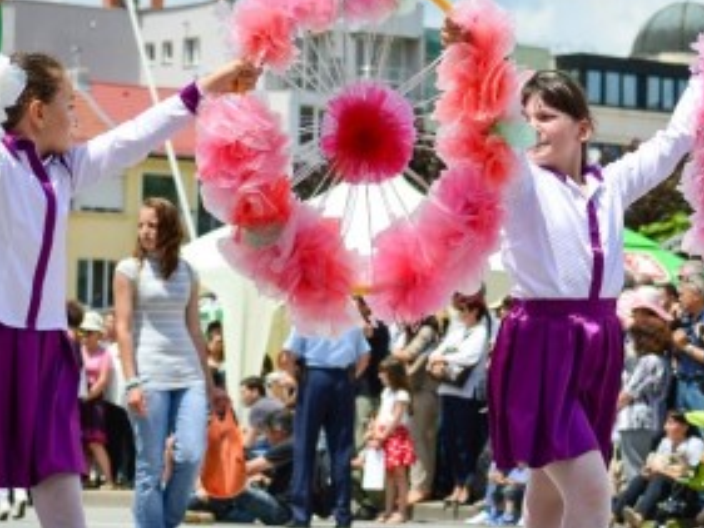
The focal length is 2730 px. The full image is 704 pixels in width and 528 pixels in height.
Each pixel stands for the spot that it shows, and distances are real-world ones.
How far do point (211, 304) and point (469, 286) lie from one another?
23.0 meters

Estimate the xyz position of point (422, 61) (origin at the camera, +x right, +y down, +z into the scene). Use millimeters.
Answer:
(271, -785, 10581)

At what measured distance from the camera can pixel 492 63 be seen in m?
8.99

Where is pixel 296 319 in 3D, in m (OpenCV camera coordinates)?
(-0.18, 0.18, 9.10)

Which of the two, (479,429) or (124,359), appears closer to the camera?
(124,359)

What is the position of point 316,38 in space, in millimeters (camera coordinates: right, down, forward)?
(-118, -760, 9234)

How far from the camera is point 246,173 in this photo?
29.2 ft

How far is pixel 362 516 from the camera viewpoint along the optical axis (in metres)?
24.5

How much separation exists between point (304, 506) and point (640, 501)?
275 centimetres

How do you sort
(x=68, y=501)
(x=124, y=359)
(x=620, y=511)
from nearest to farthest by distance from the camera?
(x=68, y=501) < (x=124, y=359) < (x=620, y=511)

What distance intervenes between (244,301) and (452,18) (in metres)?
21.3

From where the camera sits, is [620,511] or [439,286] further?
[620,511]

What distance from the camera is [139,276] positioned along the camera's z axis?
15.1m

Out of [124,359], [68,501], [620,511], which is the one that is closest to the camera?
[68,501]

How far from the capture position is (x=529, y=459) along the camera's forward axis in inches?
357

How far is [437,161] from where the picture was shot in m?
9.47

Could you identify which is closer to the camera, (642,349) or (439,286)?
(439,286)

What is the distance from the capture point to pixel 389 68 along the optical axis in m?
9.56

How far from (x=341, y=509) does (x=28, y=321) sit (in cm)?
1344

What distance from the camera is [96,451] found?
27456 millimetres

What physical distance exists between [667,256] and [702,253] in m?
20.7

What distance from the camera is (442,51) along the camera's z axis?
9.12 m

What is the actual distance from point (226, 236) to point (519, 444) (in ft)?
3.95
